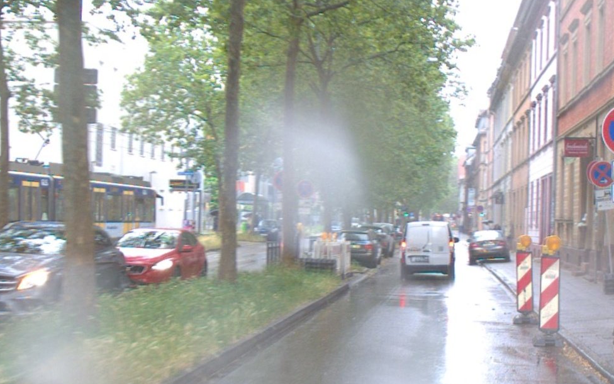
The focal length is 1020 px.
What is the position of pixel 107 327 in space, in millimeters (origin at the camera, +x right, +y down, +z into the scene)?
(-2217, 1444, 11334)

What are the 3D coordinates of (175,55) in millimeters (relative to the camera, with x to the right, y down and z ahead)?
(-6760, -6655, 52453)

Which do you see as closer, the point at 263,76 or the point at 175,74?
the point at 263,76

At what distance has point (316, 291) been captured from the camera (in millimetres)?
21643

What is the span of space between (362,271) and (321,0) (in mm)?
10361

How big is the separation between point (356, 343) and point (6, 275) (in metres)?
5.06

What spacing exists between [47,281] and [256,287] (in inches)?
208

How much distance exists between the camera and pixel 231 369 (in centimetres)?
1155

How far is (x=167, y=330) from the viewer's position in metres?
11.6

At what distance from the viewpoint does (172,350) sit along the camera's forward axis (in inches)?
402

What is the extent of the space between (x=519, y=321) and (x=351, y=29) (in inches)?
585

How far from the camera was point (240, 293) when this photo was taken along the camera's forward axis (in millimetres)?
16915

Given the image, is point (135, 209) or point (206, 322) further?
point (135, 209)

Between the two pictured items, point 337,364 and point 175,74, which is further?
point 175,74

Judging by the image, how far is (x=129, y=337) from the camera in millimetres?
10723

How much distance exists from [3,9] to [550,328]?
63.1 feet

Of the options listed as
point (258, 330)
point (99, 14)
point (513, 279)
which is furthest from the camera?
point (99, 14)

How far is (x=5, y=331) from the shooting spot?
11.6m

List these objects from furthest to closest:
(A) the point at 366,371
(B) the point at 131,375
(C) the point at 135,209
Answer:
(C) the point at 135,209 → (A) the point at 366,371 → (B) the point at 131,375

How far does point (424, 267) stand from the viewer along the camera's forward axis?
31621mm

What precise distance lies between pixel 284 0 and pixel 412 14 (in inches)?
234

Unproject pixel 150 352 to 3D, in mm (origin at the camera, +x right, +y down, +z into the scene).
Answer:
(-1540, 1498, 9943)

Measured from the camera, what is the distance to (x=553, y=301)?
48.6 feet
